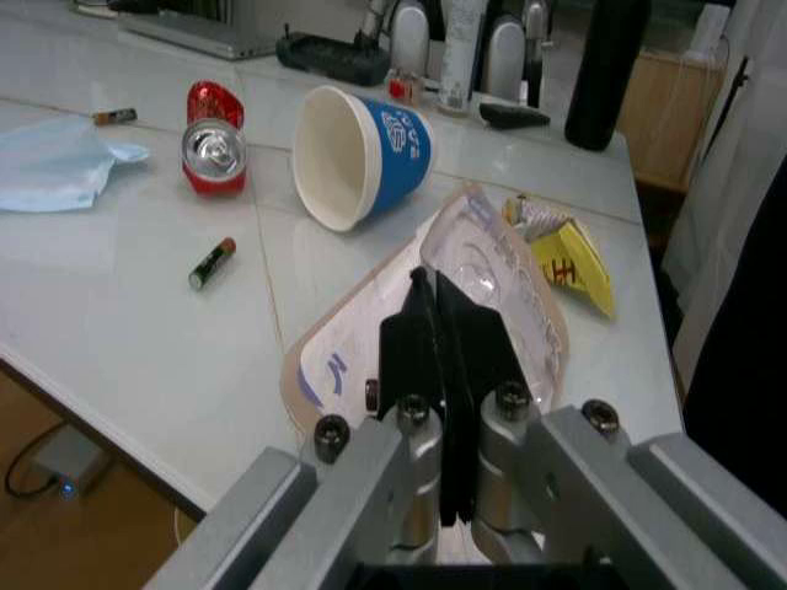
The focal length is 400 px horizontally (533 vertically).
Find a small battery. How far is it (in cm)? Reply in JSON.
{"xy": [212, 262], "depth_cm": 26.5}
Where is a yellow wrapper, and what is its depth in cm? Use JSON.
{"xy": [568, 252], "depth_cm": 29.3}
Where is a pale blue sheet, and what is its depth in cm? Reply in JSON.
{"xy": [54, 162], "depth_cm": 35.8}
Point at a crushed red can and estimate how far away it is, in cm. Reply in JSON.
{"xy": [210, 137], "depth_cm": 34.8}
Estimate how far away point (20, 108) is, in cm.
45.0
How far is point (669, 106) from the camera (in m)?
1.728
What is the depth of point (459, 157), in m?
0.506
